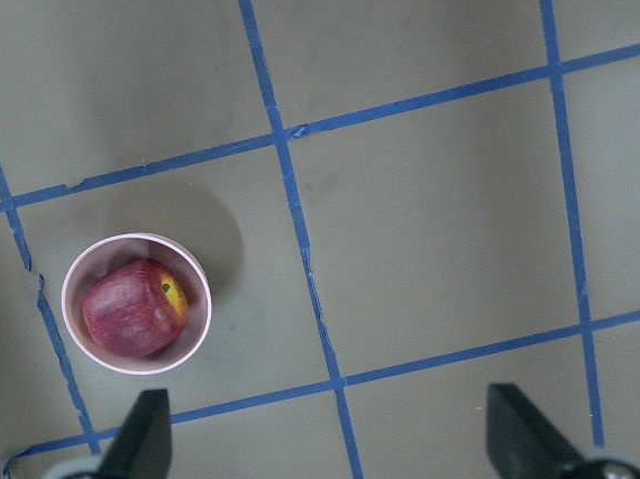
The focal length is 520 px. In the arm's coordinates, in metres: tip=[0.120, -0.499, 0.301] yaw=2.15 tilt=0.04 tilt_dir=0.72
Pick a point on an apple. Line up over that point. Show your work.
Apple: at (134, 304)
Going straight down, the gripper lands at: (300, 226)
Gap right in the image: about -0.135 m
Gap up in the image: about -0.051 m
Image right, in the arm's axes = (cos(yaw), sin(yaw)) = (cos(2.15), sin(2.15)) = (-0.547, 0.837)
Image up, in the arm's axes = (-sin(yaw), cos(yaw)) = (-0.837, -0.547)
Move = gap right * image right + gap up * image up = -0.135 * (-0.547, 0.837) + (-0.051) * (-0.837, -0.547) = (0.117, -0.085) m
Target = tip + move = (0.120, -0.499) + (0.117, -0.085) = (0.237, -0.584) m
Length of the move = sqrt(0.117^2 + (-0.085)^2) = 0.145 m
Lined up to begin with (within 0.02 m)? 0.145 >= 0.02, so no
